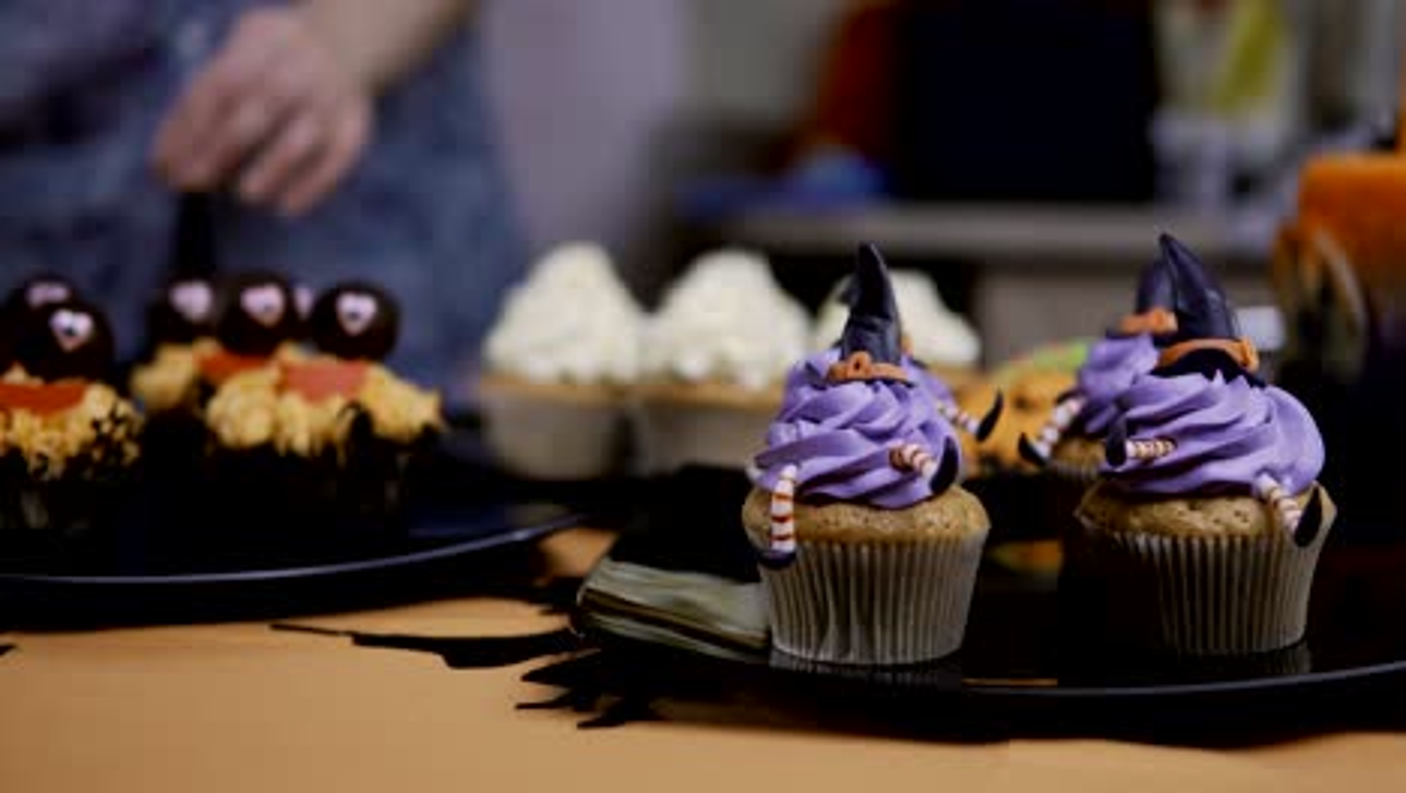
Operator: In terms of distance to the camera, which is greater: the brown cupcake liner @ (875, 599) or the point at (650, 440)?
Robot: The point at (650, 440)
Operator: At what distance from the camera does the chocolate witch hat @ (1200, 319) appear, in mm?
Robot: 812 mm
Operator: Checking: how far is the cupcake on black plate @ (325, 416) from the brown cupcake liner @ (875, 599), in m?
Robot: 0.235 m
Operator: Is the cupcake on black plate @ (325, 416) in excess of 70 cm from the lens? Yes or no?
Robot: Yes
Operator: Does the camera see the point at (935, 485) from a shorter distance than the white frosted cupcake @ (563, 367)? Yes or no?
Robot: Yes
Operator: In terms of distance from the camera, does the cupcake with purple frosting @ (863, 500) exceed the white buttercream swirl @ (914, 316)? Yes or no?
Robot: No
